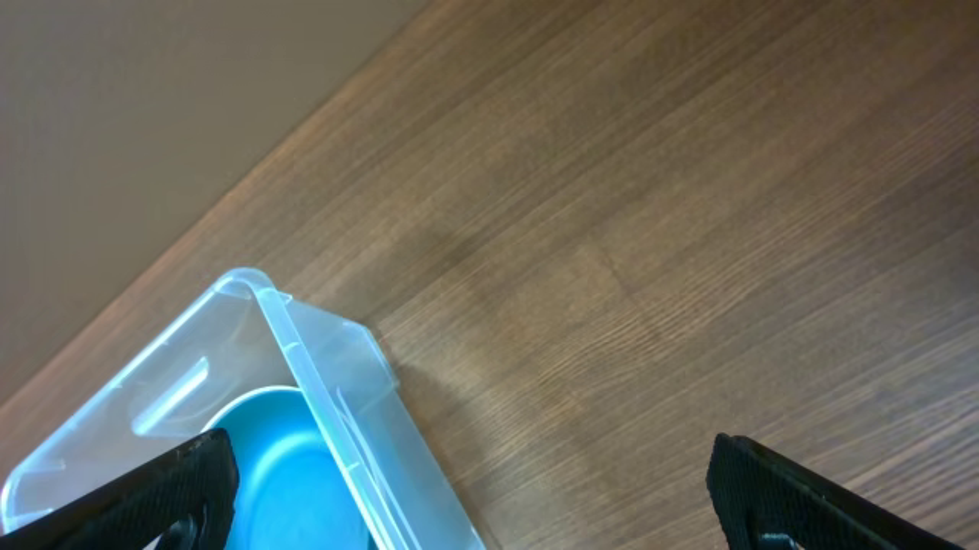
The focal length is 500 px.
How far is the blue bowl at pixel (297,512) from my fingertips? Answer in a sentence.
Answer: That's about 13.9 inches.
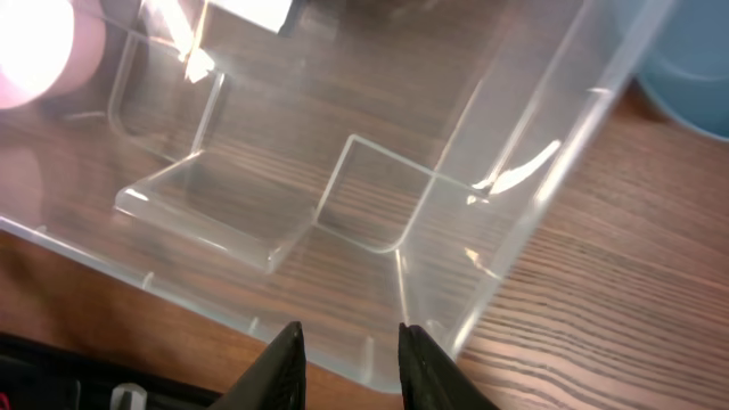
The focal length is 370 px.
How far is the blue bowl at pixel (685,72) from my fingertips? Answer in a sentence.
Answer: That's about 12.1 inches.
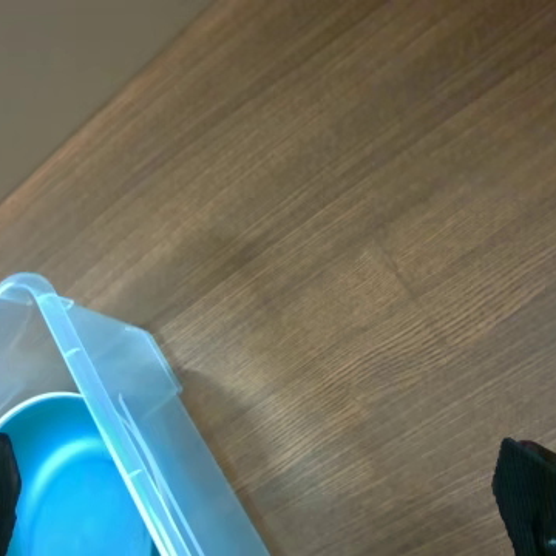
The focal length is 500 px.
How far is the blue bowl at pixel (76,508) from my fingertips? Answer in a sentence.
Answer: That's about 13.9 inches.
